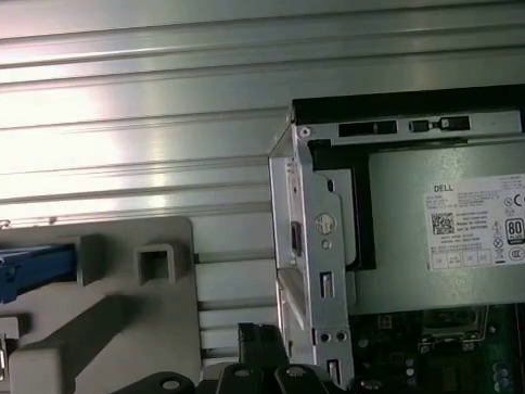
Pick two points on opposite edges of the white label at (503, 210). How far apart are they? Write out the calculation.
Actual size ~ 4.2 cm
Edges: (501, 176), (508, 264)
Apparent size = sqrt((508 - 501)**2 + (264 - 176)**2) = 88 px
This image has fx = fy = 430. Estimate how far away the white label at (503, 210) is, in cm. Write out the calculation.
Distance from the camera = focal length * actual size / apparent size = 430 * 4.2 / 88 = 20.5 cm
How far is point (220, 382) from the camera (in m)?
0.108
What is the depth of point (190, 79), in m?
0.370
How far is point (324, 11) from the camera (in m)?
0.371
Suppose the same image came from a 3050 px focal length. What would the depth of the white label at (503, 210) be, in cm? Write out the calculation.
Distance from the camera = focal length * actual size / apparent size = 3050 * 4.2 / 88 = 145.6 cm
